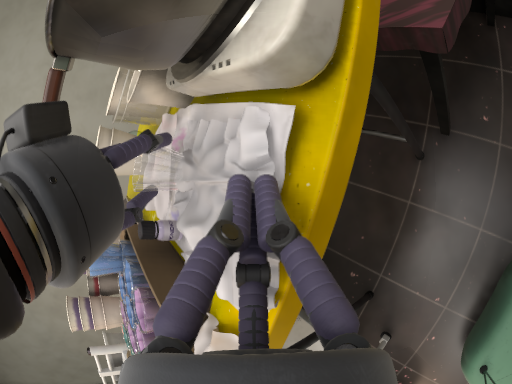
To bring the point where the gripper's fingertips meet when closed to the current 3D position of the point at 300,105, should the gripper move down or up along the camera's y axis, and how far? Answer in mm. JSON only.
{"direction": "up", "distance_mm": 60}

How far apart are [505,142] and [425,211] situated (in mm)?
408

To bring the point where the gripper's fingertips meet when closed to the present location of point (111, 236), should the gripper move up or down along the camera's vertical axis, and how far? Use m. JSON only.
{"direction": "down", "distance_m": 0.022}

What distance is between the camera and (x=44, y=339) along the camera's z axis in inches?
41.88

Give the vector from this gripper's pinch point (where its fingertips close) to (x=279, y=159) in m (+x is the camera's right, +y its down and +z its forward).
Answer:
(0.017, -0.025, 0.017)

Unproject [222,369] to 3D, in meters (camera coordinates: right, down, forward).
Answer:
(-0.005, 0.029, 0.029)

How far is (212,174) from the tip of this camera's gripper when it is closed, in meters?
0.059

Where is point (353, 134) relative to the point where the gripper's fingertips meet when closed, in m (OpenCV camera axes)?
(0.063, -0.041, 0.002)

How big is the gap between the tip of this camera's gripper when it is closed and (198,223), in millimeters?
74

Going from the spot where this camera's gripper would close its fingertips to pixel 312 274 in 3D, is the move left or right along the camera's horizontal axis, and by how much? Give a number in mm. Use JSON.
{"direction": "right", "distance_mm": 20}

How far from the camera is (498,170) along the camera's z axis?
448 millimetres

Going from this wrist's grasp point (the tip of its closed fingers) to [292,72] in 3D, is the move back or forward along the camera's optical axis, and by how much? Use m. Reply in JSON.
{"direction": "back", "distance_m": 0.018}

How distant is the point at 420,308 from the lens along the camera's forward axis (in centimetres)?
61.1

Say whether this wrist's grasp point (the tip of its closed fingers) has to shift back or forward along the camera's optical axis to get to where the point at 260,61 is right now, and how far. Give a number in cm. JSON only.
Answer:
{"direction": "back", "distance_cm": 2.6}

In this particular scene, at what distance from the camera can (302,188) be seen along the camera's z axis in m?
0.134

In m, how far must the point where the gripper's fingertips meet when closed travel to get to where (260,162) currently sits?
0.032

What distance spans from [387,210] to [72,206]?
0.906m

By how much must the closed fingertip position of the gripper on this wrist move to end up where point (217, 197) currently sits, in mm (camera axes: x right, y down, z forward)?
(-28, 0, 43)

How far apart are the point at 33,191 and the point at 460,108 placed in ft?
3.321

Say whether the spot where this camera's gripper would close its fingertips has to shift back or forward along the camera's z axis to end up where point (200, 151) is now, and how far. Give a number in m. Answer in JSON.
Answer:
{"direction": "forward", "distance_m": 0.065}
